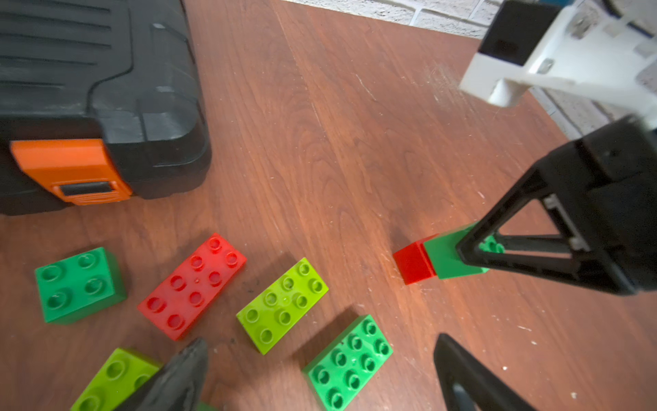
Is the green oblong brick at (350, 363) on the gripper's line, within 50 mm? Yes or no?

no

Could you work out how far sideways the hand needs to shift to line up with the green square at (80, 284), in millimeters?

For the green square at (80, 284): 149 mm left.

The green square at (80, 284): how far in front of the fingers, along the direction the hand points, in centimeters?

4.4 cm.

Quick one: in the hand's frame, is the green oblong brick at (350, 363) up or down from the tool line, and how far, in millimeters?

Go 82 mm down.

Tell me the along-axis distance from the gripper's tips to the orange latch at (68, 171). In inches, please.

That'd be 2.5 in.

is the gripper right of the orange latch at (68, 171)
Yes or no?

yes

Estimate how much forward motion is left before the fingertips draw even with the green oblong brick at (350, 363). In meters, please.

Approx. 0.042 m.

